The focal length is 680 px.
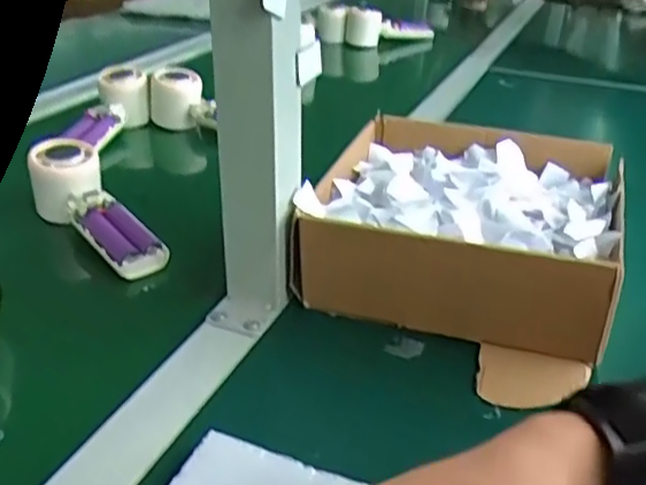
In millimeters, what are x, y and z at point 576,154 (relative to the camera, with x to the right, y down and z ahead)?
(215, -75, 581)

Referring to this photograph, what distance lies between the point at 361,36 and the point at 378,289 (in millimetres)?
789

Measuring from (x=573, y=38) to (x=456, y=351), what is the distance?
4.221ft

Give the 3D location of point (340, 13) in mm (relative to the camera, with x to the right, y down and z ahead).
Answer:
(30, -382, 1141)

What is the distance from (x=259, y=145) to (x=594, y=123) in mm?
773

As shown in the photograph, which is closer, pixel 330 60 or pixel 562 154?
pixel 562 154

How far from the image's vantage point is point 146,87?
772 millimetres

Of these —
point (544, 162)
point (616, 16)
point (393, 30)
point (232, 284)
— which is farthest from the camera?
point (616, 16)

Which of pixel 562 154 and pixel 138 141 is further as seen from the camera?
pixel 138 141

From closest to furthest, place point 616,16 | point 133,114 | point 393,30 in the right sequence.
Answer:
point 133,114 < point 393,30 < point 616,16

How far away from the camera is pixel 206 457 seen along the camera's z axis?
34.1 cm

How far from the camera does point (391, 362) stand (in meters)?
0.43

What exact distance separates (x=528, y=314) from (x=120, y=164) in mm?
534

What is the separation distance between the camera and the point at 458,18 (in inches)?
54.83

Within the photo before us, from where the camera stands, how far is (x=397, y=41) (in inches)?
46.32

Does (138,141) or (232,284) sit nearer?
(232,284)

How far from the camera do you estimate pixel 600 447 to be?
0.857 feet

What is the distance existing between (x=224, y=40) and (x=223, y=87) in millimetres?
30

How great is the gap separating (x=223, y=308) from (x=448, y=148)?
0.25 metres

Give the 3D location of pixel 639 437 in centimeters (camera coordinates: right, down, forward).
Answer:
(12.6, 7.7, 27.2)

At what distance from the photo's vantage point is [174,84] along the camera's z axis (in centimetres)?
76.8

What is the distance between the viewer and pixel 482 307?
42.0 centimetres

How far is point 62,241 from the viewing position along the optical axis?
0.58 m
